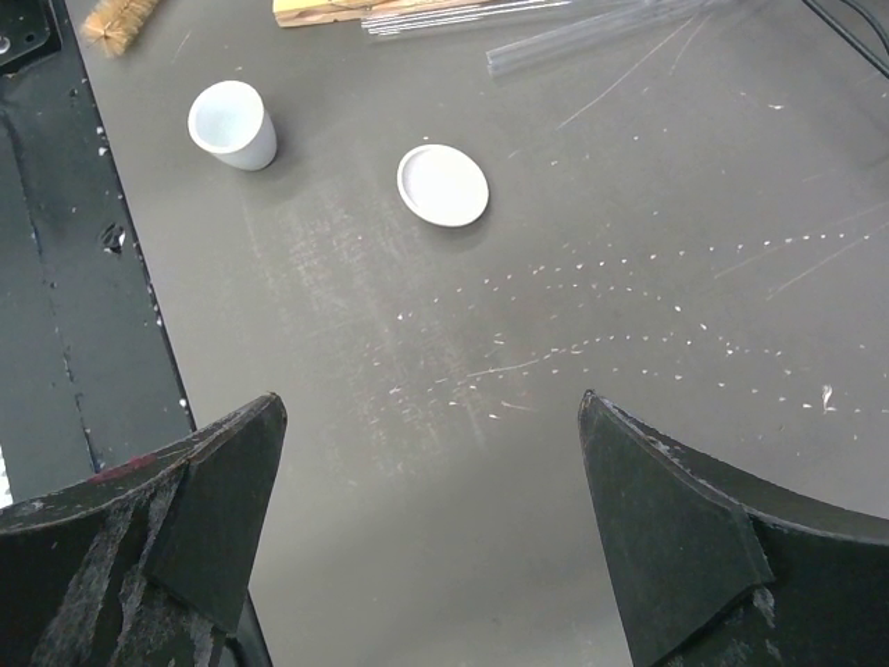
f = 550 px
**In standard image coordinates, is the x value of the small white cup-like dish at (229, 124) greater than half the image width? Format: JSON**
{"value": "no"}

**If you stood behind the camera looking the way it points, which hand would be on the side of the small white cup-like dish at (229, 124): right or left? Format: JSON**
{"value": "left"}

